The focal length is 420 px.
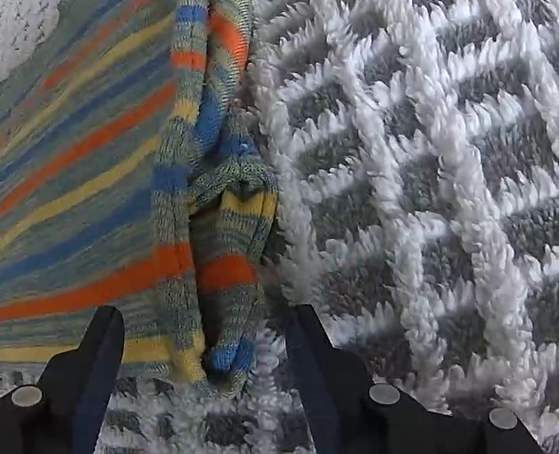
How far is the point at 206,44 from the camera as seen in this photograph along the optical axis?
17.8 cm

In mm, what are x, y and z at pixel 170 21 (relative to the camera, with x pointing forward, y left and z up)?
(192, 53, 107)

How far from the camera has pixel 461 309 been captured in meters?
0.111

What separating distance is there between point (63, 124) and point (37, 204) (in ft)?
0.180

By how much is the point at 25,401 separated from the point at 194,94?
14.4 centimetres

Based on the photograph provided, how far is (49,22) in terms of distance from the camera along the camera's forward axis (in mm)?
288

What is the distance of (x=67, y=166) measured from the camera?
0.221 meters

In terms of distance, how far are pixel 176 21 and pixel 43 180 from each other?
0.134m

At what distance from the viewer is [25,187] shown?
0.245m

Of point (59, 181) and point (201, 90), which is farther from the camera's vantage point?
point (59, 181)

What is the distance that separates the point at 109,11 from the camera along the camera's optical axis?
228 millimetres

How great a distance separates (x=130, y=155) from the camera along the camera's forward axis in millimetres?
191

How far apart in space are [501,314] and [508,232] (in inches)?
0.89

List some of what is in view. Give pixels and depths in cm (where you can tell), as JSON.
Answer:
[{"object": "sweater", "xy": [75, 178], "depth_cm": 21.4}, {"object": "blanket", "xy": [500, 83]}]

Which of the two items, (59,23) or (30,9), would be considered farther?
(30,9)

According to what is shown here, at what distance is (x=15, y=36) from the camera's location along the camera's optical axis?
33.3 centimetres

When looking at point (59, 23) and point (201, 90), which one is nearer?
point (201, 90)

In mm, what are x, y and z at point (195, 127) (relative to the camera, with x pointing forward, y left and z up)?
(173, 36, 43)
